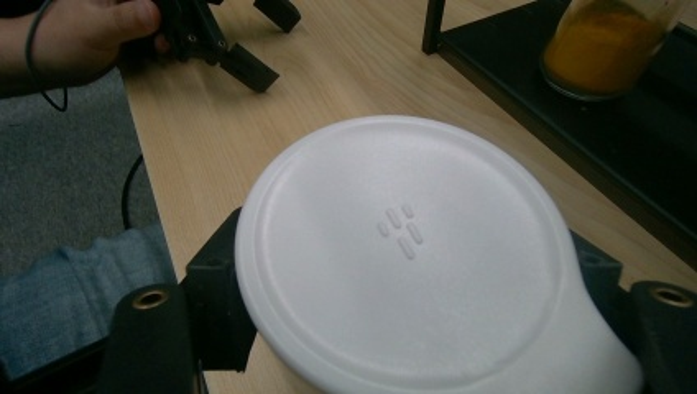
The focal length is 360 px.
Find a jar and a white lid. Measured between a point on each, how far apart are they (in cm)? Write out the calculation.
Jar: pixel (605, 43), depth ≈ 22.4 cm
White lid: pixel (413, 286), depth ≈ 6.7 cm
Difference across the image ≈ 19.0 cm
Depth difference = 22.4 - 6.7 = 15.7 cm
Straight-line distance = √(difference across the image² + depth difference²) = √(19.0² + 15.7²) = 24.6 cm
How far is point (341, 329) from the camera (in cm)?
6.2
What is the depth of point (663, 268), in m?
0.20
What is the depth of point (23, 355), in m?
0.23
